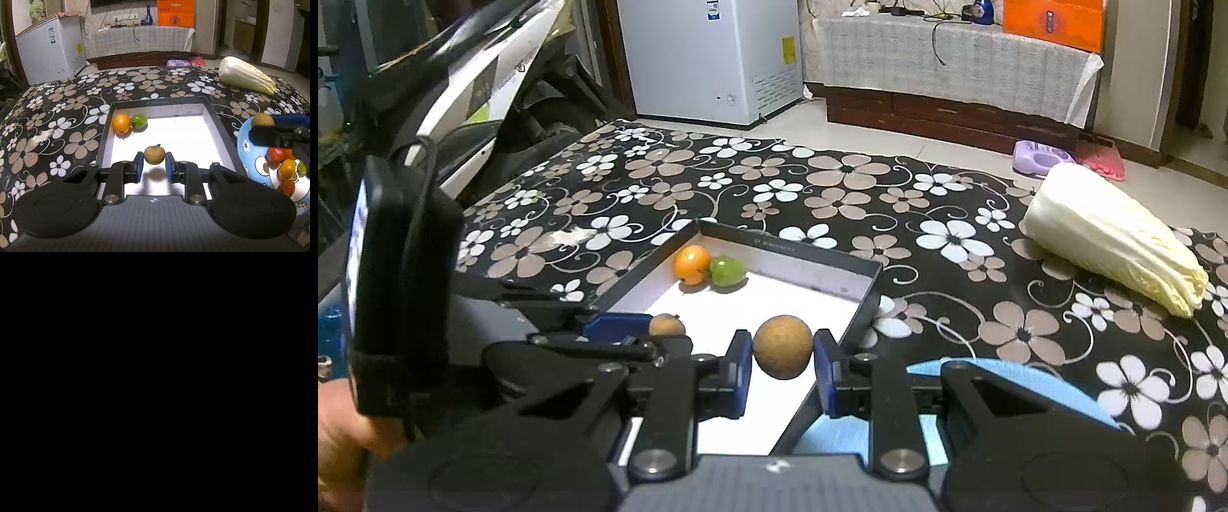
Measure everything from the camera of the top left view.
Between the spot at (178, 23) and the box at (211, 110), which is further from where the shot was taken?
the spot at (178, 23)
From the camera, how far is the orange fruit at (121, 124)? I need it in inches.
9.2 inches
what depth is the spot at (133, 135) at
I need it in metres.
0.249 metres
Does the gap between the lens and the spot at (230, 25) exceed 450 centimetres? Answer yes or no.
no
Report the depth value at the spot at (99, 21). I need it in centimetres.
159.1 centimetres
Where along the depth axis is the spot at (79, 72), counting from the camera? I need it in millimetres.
1736 millimetres
